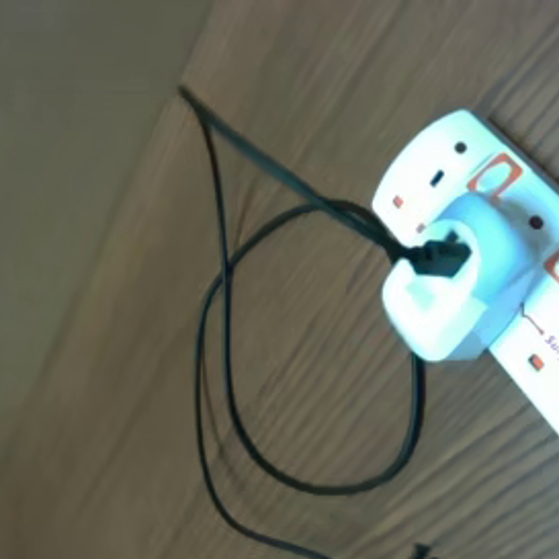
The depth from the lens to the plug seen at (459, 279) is 270 mm.
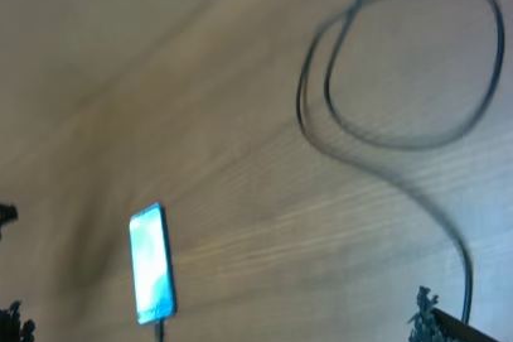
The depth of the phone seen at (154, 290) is 580 mm.
